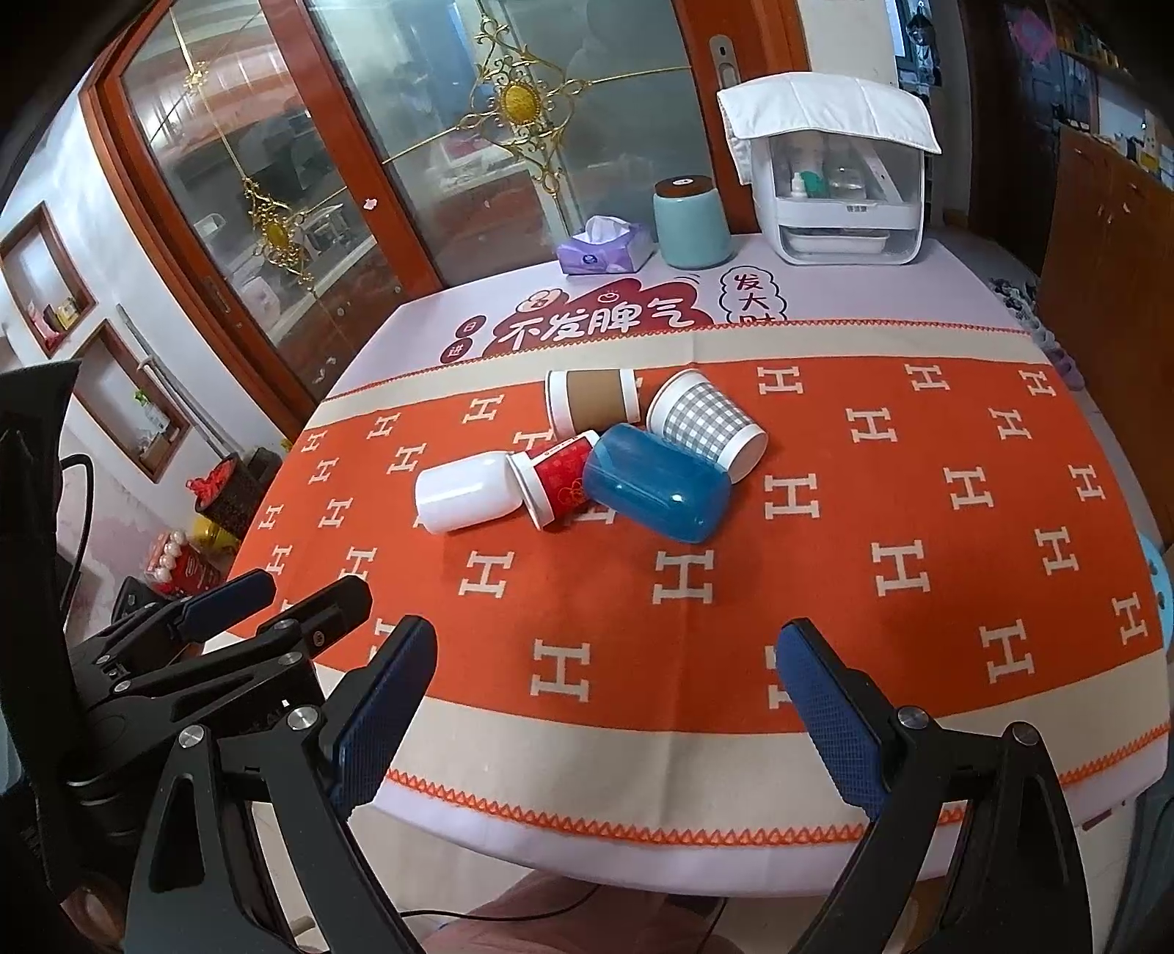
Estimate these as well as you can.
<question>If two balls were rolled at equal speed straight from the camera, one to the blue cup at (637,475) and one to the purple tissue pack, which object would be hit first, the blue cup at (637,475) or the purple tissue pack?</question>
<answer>The blue cup.</answer>
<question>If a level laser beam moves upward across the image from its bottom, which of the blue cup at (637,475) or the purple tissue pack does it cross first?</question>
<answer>The blue cup.</answer>
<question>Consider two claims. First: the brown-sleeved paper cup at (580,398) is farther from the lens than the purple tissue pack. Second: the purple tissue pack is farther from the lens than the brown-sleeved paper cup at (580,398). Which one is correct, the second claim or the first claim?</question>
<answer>The second claim.</answer>
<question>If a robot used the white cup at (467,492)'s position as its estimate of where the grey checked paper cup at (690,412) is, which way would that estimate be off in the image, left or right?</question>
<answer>Left.</answer>
